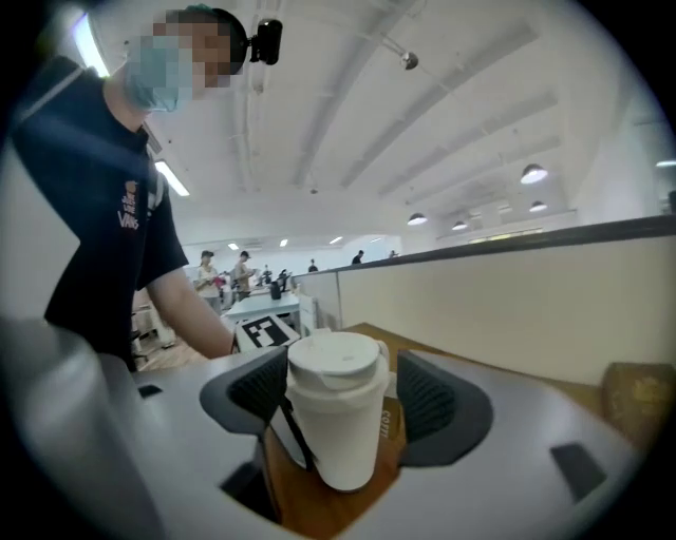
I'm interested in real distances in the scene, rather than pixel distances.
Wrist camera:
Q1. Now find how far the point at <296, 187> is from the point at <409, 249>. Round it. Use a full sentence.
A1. As the crow flies, the point at <409, 249> to the point at <296, 187> is 4.4 m.

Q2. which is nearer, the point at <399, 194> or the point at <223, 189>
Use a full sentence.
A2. Comparing the point at <399, 194> and the point at <223, 189>, the smaller distance from the camera belongs to the point at <223, 189>.

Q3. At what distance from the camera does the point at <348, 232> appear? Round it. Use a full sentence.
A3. The image puts the point at <348, 232> at a depth of 5.0 m.

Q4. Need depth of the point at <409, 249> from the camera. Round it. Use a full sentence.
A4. The range from the camera to the point at <409, 249> is 5.6 m.

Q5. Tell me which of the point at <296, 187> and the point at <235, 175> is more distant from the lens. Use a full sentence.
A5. Out of the point at <296, 187> and the point at <235, 175>, the one further from the camera is the point at <296, 187>.

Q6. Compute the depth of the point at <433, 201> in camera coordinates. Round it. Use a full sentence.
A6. Relative to the camera, the point at <433, 201> sits at a depth of 4.9 m.

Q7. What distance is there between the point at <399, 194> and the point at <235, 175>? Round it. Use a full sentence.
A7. Taking depth into account, the point at <399, 194> and the point at <235, 175> are 4.9 m apart.

